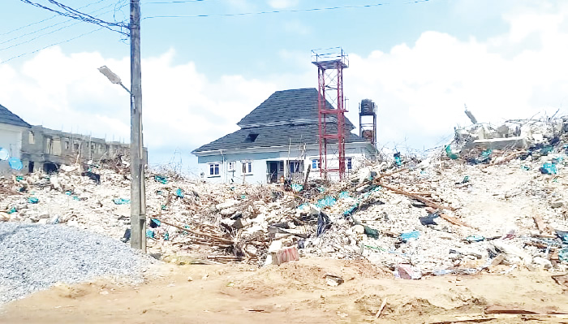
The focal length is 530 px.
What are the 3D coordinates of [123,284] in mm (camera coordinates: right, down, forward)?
(-2679, 2048, 8898)

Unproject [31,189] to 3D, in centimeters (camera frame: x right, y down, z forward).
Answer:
(-872, 95, 1838)

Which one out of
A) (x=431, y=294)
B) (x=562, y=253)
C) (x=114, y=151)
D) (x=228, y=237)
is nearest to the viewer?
(x=431, y=294)

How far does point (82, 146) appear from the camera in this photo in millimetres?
24812

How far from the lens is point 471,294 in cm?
729

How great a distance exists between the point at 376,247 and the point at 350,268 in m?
1.98

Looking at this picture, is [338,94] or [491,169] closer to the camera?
[491,169]

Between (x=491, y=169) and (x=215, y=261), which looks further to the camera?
(x=491, y=169)

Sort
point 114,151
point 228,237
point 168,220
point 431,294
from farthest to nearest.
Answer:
point 114,151 → point 168,220 → point 228,237 → point 431,294

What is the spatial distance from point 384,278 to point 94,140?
66.7ft

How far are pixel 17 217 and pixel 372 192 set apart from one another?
391 inches

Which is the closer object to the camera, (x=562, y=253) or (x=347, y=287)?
(x=347, y=287)

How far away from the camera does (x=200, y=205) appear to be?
17922mm

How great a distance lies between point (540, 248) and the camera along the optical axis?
10039mm

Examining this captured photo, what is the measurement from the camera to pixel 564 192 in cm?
1280

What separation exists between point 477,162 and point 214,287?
431 inches

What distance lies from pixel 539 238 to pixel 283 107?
24.2 m

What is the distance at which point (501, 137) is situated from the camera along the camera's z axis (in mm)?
17656

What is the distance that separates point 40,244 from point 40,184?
1056 cm

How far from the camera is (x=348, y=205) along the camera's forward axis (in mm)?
13992

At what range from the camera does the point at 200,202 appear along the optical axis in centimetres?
1830

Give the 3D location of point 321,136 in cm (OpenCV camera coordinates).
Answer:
(193, -129, 2723)

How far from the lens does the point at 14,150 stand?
78.2 feet
